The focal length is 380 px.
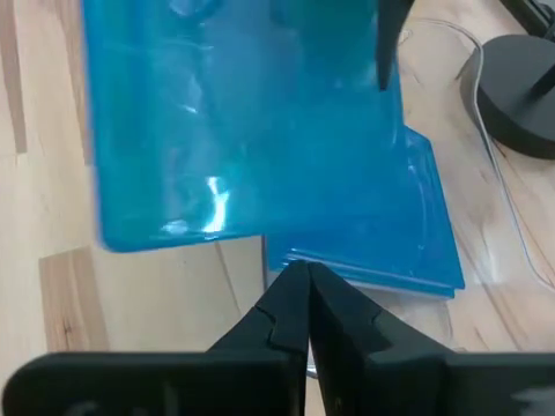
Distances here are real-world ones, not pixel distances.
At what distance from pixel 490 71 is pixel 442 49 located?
0.228ft

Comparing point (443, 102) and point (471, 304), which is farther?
point (443, 102)

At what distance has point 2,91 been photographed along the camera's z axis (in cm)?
34.0

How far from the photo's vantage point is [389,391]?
0.05 metres

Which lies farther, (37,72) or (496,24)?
(496,24)

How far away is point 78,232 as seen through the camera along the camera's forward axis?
291 mm

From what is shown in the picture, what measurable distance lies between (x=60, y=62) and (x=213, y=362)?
0.42 meters

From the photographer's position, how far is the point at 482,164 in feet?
1.24

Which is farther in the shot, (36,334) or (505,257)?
(505,257)

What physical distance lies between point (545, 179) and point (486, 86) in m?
0.11

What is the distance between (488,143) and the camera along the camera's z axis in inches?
15.34

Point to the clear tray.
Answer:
[501, 249]

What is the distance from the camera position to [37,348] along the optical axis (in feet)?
0.83

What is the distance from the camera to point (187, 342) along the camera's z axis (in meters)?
0.27

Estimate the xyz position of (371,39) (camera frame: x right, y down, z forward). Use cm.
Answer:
(4.5, -8.1, 18.2)

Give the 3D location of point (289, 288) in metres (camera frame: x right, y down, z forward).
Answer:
(0.003, 0.018, 0.084)

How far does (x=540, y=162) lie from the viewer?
0.39m
